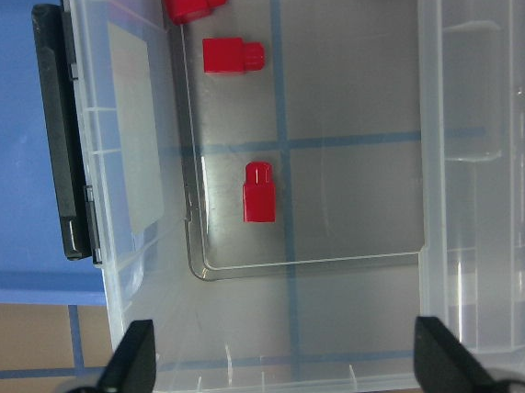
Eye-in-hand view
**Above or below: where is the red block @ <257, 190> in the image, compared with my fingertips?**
Above.

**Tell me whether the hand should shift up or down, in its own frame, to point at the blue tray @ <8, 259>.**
down

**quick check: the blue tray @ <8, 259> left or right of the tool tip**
left

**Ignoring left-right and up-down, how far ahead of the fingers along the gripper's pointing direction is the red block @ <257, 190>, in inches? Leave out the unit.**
9.9

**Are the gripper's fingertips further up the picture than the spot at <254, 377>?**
Yes.

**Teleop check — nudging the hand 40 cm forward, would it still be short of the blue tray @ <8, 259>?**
No.

